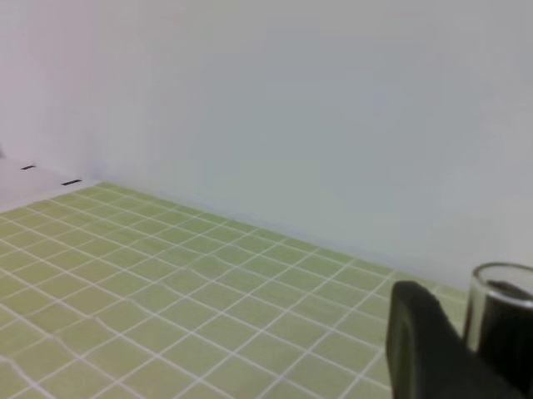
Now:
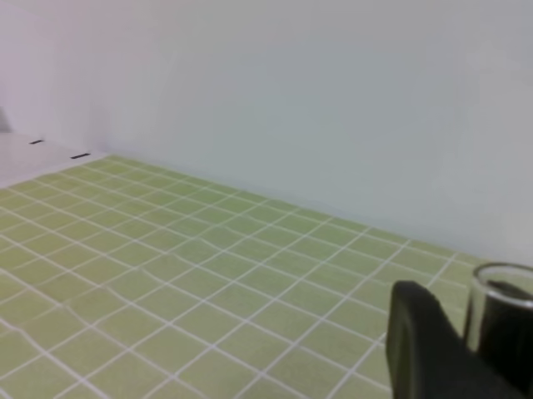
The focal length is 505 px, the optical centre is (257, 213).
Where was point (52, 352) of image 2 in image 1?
[41, 383]
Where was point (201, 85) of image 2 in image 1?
[192, 117]
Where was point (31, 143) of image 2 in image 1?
[22, 168]
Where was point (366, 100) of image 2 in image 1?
[352, 137]
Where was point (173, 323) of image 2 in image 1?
[161, 355]
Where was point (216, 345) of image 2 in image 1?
[203, 378]
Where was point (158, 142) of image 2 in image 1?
[149, 171]
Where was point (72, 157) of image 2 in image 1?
[62, 183]
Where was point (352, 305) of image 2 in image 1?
[337, 337]
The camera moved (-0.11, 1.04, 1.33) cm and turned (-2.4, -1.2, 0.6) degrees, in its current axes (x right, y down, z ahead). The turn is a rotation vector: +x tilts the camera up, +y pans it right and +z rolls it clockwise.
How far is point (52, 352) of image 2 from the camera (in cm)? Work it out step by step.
In image 1: (41, 383)
Lens distortion: small
Without the rotation = (41, 383) rotated by (2.4, 1.2, -0.6) degrees = (58, 361)
Shift in y = 361 − 352 = 9 px, too small to triangulate
Depth by eye ≈ 37.5 cm
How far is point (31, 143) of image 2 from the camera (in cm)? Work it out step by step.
In image 1: (22, 168)
Lens distortion: small
Without the rotation = (22, 168) rotated by (2.4, 1.2, -0.6) degrees = (33, 150)
Shift in y = 150 − 143 = 7 px, too small to triangulate
Depth by eye ≈ 96.3 cm
